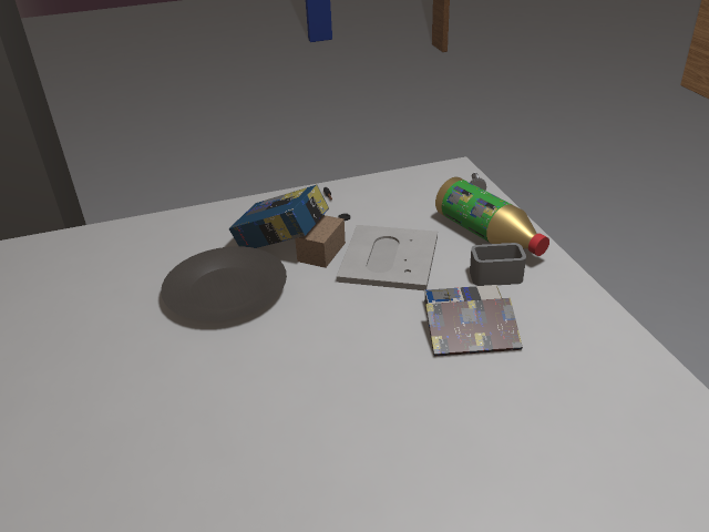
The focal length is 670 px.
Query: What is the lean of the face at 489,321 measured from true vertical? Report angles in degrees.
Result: 70 degrees.
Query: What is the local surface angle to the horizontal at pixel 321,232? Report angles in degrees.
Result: 0 degrees.
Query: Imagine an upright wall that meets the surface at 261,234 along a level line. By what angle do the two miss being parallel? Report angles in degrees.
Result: 0 degrees.
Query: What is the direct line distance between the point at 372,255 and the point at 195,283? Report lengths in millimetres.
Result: 261 mm.
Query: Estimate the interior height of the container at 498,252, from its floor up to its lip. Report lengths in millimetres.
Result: 36 mm.
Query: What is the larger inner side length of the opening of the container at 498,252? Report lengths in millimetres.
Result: 61 mm.
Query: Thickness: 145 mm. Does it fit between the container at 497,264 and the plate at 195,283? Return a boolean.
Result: True
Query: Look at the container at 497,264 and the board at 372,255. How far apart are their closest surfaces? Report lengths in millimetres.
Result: 55 mm.
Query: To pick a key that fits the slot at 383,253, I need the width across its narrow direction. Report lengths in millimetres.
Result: 38 mm.
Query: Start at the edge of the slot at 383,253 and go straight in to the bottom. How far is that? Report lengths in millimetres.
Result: 4 mm.
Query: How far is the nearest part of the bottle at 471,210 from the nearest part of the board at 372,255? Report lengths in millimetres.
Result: 34 mm.
